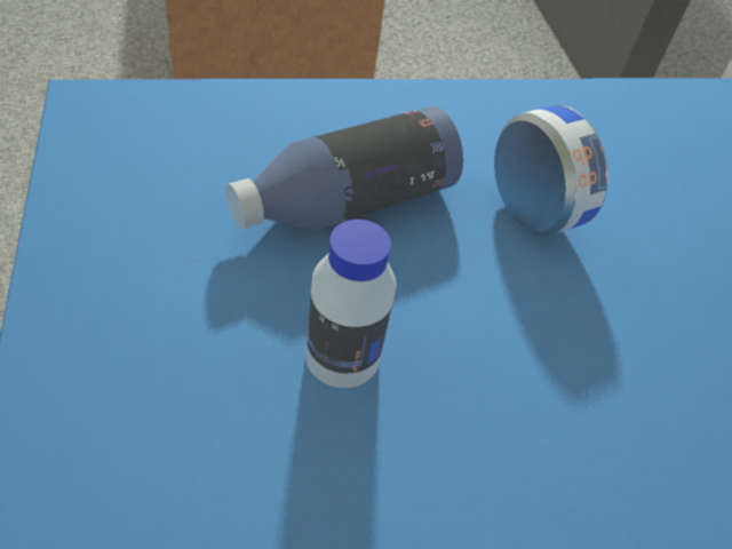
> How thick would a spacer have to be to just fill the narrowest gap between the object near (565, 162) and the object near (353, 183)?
3.1 cm.
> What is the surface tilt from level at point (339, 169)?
36°.
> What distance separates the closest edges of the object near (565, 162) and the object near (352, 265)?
14.3 cm.
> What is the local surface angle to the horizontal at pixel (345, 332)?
90°.
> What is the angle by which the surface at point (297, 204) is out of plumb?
18°.
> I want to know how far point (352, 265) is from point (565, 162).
18.3 cm.
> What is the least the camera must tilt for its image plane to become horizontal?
41°.
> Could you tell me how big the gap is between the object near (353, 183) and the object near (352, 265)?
6.5 cm.
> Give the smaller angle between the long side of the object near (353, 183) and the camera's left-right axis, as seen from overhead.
30°.
